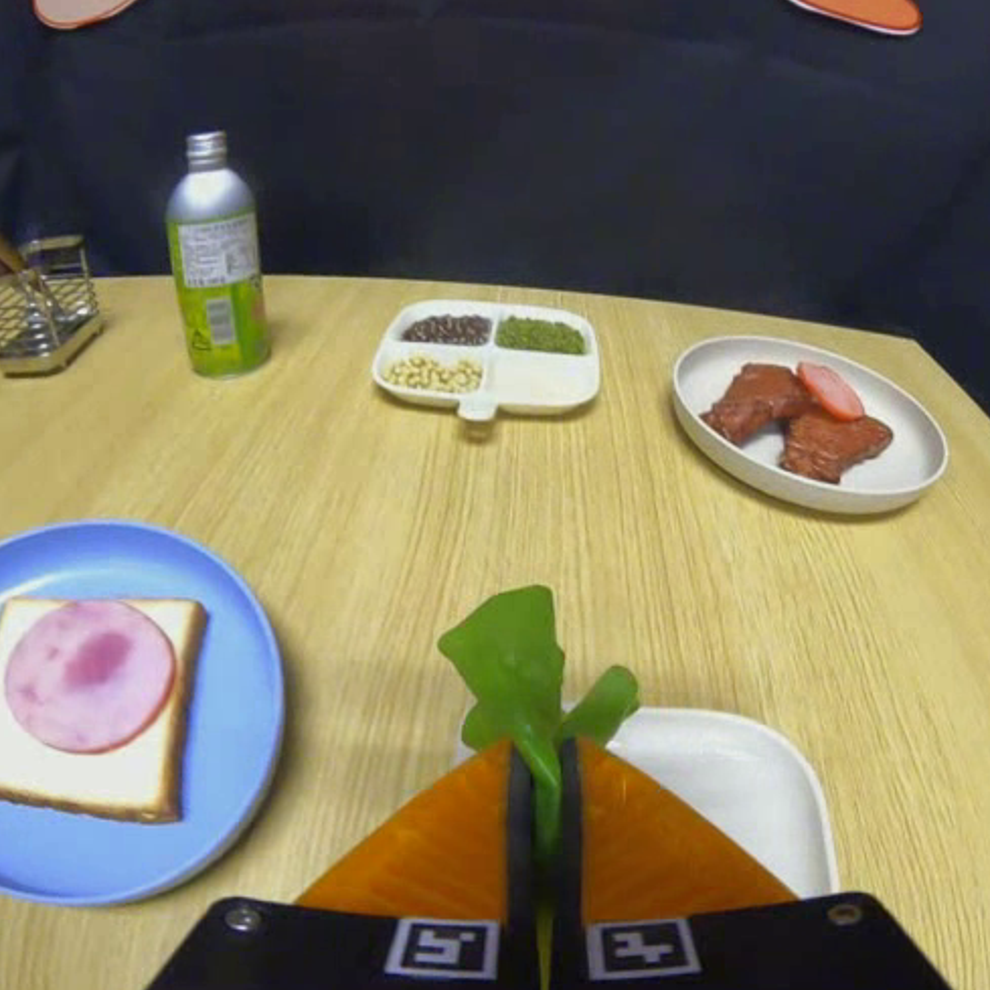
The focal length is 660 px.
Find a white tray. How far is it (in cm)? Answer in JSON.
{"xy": [535, 381], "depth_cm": 44.8}
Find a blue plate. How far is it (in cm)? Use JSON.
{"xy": [94, 557], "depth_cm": 25.6}
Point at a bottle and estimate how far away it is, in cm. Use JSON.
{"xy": [211, 219], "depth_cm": 36.3}
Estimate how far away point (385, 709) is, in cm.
24.0
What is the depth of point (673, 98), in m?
0.54
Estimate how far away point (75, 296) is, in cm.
45.8
